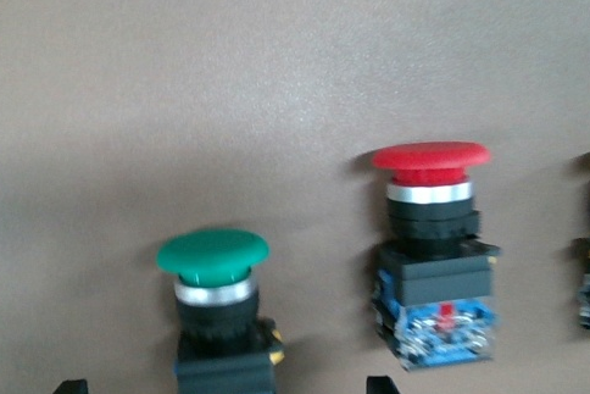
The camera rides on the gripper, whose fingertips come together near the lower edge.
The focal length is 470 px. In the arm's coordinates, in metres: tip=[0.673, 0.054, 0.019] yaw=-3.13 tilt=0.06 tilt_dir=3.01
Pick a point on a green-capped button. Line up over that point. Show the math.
Green-capped button: at (213, 340)
Spot straight below the gripper: (227, 385)
Gap right in the picture ≈ -0.005 m
Gap up in the picture ≈ 0.017 m
Picture right, in the arm's axes = (cos(yaw), sin(yaw)) = (cos(-3.13), sin(-3.13)) = (-1.000, -0.012)
Picture up, in the arm's axes = (-sin(yaw), cos(yaw)) = (0.012, -1.000)
Move = gap right × picture right + gap up × picture up = -0.005 × (-1.000, -0.012) + 0.017 × (0.012, -1.000) = (0.005, -0.017) m
New position = tip + move = (0.673, 0.054) + (0.005, -0.017) = (0.678, 0.037) m
Length of the move = √(0.005² + (-0.017)²) = 0.018 m
Lined up before the move (within 0.02 m)? 0.018 < 0.02, so yes
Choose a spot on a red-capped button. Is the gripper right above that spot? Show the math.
Red-capped button: at (433, 249)
Spot straight below the gripper: (227, 385)
Gap right in the picture ≈ 0.071 m
Gap up in the picture ≈ 0.046 m
Picture right, in the arm's axes = (cos(yaw), sin(yaw)) = (cos(-3.13), sin(-3.13)) = (-1.000, -0.012)
Picture up, in the arm's axes = (-sin(yaw), cos(yaw)) = (0.012, -1.000)
Move = gap right × picture right + gap up × picture up = 0.071 × (-1.000, -0.012) + 0.046 × (0.012, -1.000) = (-0.070, -0.047) m
New position = tip + move = (0.673, 0.054) + (-0.070, -0.047) = (0.603, 0.007) m
Length of the move = √((-0.070)² + (-0.047)²) = 0.084 m
Lined up (within 0.02 m)? 0.084 ≥ 0.02, so no
